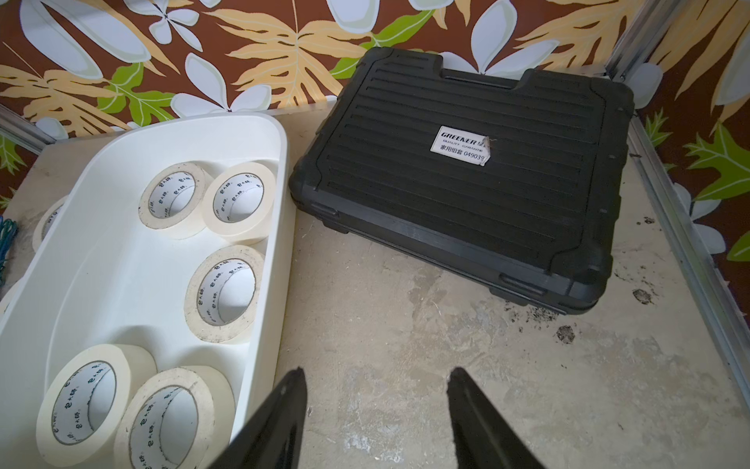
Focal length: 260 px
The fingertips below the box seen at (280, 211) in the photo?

yes

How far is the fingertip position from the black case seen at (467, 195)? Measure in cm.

24.1

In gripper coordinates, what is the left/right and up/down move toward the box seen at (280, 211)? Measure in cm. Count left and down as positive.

11.0, 2.7

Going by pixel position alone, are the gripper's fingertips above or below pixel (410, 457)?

above

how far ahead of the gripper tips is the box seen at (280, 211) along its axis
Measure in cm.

22.1

